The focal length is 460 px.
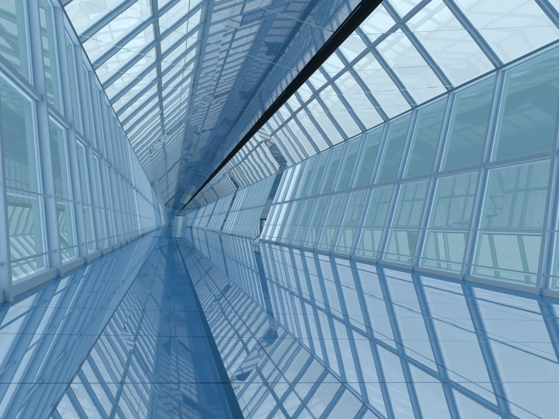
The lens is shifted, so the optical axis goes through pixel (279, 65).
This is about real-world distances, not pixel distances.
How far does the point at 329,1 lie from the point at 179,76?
5.86 m

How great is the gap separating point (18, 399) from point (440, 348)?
8.47 feet

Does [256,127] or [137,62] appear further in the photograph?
[256,127]

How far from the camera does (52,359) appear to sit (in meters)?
2.40

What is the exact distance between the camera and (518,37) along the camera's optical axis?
8.35 m

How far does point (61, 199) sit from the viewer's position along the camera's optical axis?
660 centimetres

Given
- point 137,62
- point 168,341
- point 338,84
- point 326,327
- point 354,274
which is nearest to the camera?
point 168,341

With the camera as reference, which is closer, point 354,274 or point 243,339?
point 243,339

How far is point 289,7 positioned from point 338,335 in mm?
4298

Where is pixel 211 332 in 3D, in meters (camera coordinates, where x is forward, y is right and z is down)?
(3.23, -0.47, 1.86)

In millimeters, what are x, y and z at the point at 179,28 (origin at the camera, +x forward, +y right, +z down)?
(8327, -1805, -675)

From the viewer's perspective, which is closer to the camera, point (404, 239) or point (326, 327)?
point (326, 327)

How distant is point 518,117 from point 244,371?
48.7 m

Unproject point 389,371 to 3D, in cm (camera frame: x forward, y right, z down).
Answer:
(256, 61, 170)

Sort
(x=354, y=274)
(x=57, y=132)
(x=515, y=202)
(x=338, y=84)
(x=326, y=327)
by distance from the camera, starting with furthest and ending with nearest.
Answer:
(x=515, y=202) → (x=57, y=132) → (x=338, y=84) → (x=354, y=274) → (x=326, y=327)

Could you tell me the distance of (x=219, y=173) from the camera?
88.3 feet

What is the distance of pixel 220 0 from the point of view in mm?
6945

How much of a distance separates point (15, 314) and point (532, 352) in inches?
146

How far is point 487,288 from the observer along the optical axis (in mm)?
7551

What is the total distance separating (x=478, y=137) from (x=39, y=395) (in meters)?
44.8

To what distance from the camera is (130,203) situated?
19.0 meters

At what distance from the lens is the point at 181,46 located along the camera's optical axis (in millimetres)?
9141

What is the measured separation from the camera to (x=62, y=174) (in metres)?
17.8
